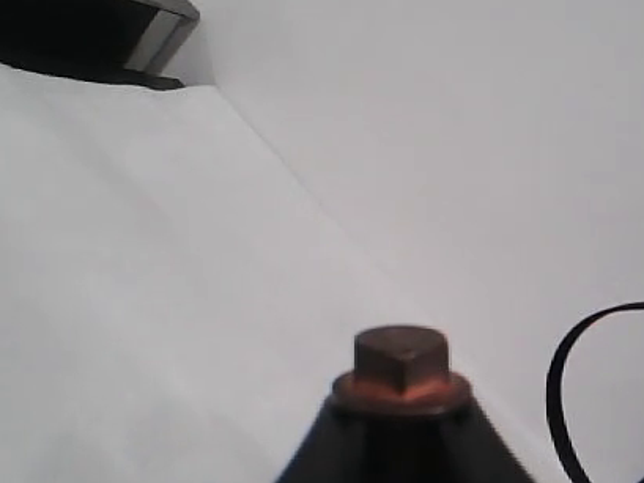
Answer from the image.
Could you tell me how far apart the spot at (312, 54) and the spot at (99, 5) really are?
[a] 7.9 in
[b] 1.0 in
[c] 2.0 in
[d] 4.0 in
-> a
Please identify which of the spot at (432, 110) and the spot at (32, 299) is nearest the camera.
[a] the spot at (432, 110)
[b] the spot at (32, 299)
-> b
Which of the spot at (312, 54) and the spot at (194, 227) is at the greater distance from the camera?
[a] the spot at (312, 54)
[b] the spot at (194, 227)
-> a
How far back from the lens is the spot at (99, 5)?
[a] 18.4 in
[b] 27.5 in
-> b
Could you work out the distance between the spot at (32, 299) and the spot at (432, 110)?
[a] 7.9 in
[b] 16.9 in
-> b
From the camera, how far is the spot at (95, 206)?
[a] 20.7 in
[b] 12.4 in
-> a
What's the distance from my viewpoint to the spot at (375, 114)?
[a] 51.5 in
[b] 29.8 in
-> b
